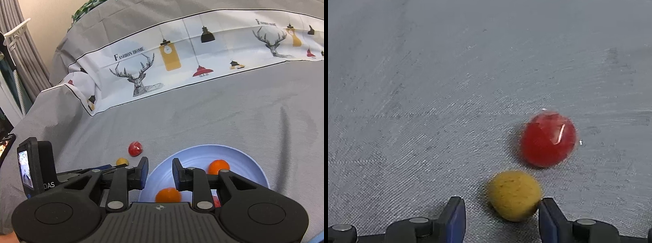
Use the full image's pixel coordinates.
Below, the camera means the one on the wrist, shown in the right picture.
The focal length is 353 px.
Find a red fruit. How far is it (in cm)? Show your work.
Location: (546, 139)
Endpoints: (534, 167), (560, 114)
Span in pixels = √((560 − 534)² + (167 − 114)²) = 59 px
Physical span ≈ 3.4 cm
Distance = focal length × physical span / span in pixels = 353 × 3.4 / 59 = 20.3 cm
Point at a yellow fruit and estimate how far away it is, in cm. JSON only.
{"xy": [514, 196], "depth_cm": 16.7}
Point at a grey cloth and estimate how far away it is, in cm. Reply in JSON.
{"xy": [371, 98], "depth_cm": 22.4}
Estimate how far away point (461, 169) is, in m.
0.20
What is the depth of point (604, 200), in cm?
19.3
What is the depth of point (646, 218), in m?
0.19
